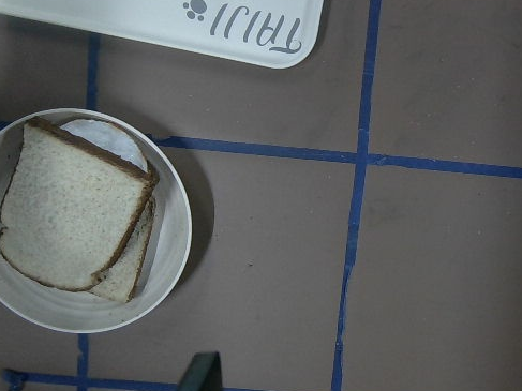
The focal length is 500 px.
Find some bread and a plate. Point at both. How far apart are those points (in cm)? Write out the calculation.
Bread: pixel (75, 199), depth ≈ 41.2 cm
Plate: pixel (72, 312), depth ≈ 45.5 cm
Gap across the image ≈ 10.8 cm
Depth gap = 45.5 - 41.2 = 4.3 cm
Straight-line distance = sqrt(gap across the image^2 + depth gap^2) = sqrt(10.8^2 + 4.3^2) = 11.6 cm
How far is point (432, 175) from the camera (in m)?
0.462
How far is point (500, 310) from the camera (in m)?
0.480
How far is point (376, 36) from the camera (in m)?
0.445
